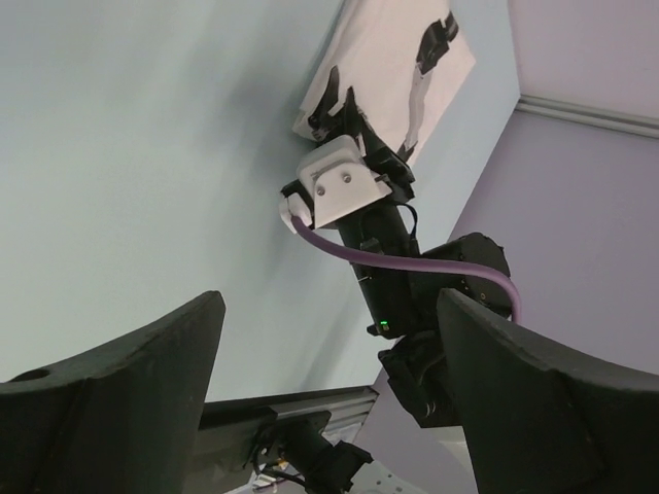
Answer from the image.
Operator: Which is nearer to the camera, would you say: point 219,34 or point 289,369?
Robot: point 219,34
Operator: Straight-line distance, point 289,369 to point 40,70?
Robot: 45.3 centimetres
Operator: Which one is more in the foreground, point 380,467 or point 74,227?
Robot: point 74,227
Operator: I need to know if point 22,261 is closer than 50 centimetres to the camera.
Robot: yep
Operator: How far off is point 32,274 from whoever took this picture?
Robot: 25.7 centimetres
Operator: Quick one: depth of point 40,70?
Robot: 22.0 centimetres
